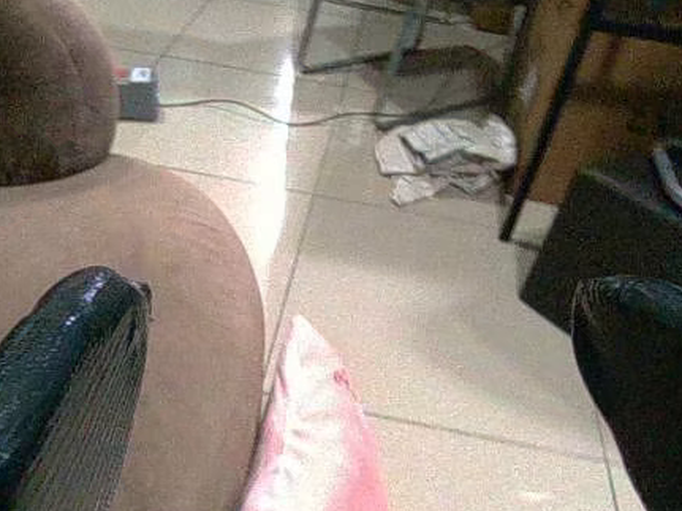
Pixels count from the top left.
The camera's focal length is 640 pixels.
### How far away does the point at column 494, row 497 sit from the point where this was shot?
~93.8 cm

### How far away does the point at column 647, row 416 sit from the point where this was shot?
~8.6 cm

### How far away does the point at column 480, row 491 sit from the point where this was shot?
~94.1 cm

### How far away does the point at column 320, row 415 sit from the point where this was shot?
~60.6 cm

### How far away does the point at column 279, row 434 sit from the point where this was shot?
~59.8 cm

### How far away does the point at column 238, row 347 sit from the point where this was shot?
~61.7 cm

